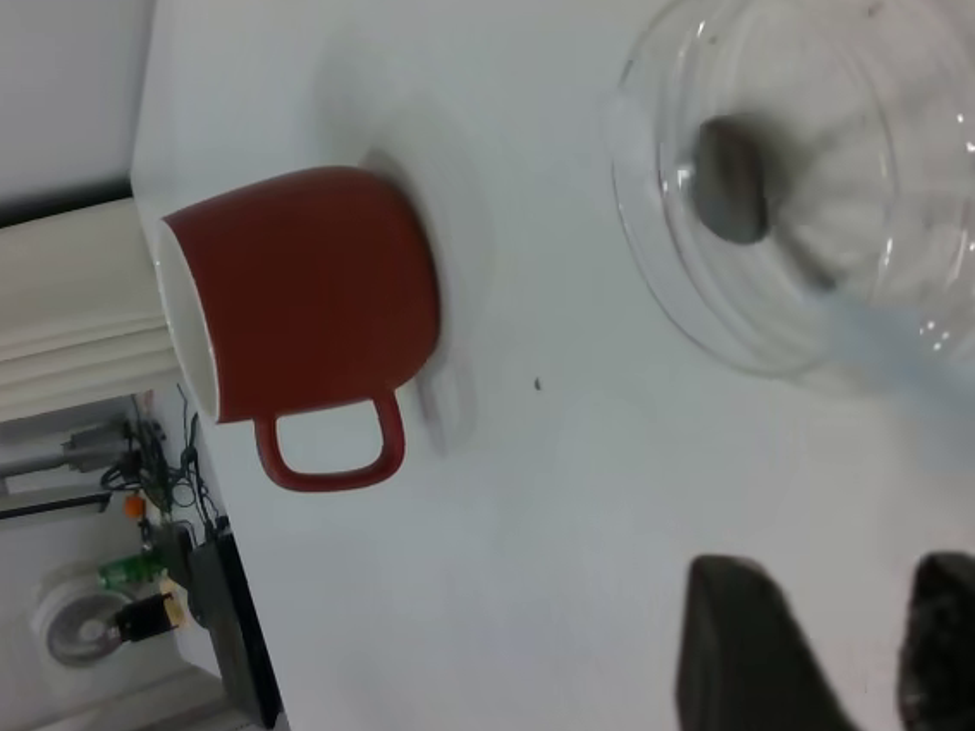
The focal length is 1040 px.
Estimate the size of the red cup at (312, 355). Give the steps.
Actual span ≈ 12.1 cm
Opposite edges: (277, 178), (339, 488)
Span in pixels = √((339 - 277)² + (488 - 178)²) = 316 px
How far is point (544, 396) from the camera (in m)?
0.335
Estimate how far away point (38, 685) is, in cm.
276.7
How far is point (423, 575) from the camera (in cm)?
48.8
